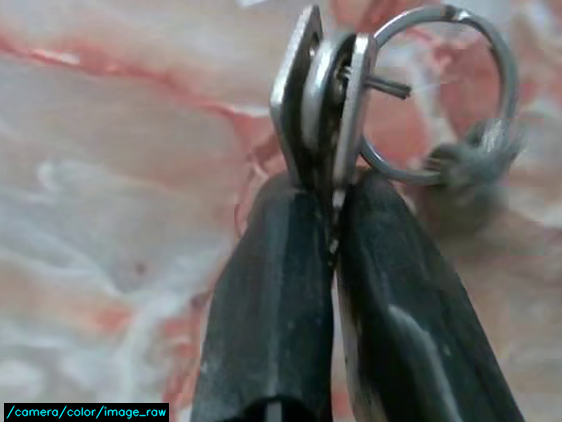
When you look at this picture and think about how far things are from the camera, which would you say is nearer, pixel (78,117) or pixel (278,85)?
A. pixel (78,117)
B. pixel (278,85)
B

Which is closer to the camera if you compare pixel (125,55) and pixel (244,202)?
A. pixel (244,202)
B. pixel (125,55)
B

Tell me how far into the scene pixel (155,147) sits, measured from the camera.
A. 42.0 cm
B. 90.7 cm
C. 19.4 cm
C

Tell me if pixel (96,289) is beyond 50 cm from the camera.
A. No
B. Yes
A

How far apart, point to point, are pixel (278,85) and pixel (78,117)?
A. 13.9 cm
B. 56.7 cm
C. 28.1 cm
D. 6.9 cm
A

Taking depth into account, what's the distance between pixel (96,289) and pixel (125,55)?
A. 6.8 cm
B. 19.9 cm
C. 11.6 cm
C

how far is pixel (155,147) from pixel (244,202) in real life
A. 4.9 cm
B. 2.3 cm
A

